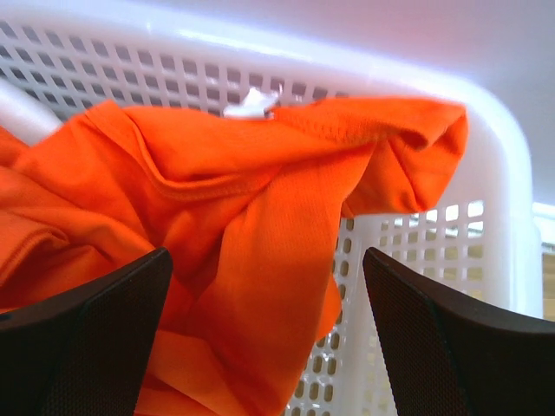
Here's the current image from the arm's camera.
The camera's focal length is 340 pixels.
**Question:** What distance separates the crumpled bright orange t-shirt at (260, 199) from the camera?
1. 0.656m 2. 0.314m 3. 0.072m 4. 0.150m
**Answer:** 4

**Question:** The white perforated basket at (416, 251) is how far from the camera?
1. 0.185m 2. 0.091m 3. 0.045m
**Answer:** 1

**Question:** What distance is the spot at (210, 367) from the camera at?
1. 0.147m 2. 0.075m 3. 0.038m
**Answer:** 1

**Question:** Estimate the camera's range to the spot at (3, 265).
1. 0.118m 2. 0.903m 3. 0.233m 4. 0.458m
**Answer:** 1

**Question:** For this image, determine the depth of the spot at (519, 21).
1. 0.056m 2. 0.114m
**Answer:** 2

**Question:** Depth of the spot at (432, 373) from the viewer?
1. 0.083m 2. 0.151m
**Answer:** 1

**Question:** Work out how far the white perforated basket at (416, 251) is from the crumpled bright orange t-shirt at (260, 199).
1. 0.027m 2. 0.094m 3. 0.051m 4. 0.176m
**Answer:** 2

